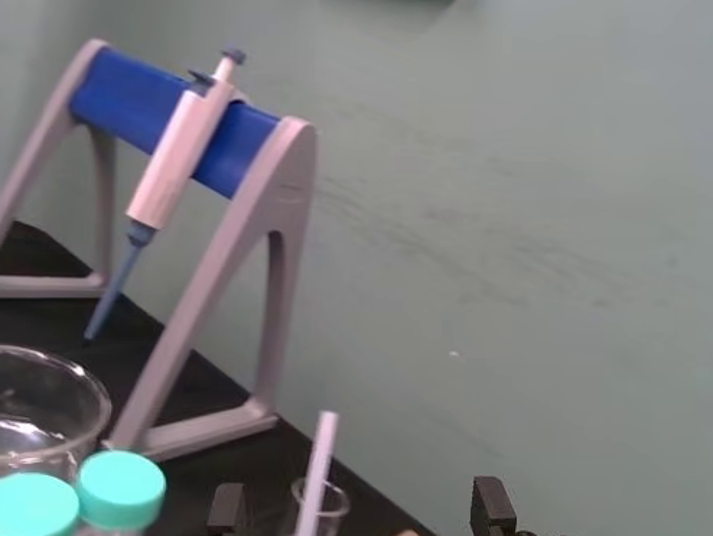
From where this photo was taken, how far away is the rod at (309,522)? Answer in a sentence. The distance from the camera to the rod at (309,522) is 21.4 centimeters.
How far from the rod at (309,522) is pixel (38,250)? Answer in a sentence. Pixel (38,250) and the rod at (309,522) are 64.3 centimeters apart.
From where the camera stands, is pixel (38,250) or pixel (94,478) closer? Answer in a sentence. The nearer to the camera, of pixel (38,250) and pixel (94,478), is pixel (94,478).
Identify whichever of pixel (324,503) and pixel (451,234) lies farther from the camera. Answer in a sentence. From the camera's viewpoint, the farther of pixel (324,503) and pixel (451,234) is pixel (451,234).
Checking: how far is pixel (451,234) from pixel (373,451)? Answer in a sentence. In the real scene, pixel (451,234) and pixel (373,451) are separated by 32.6 centimeters, point to point.
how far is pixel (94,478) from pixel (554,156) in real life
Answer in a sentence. Pixel (554,156) and pixel (94,478) are 60.3 centimeters apart.
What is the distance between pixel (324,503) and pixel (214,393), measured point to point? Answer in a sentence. The straight-line distance between pixel (324,503) and pixel (214,393) is 19.9 centimeters.
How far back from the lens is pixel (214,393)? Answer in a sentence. The distance from the camera to pixel (214,393) comes out to 54.5 centimeters.
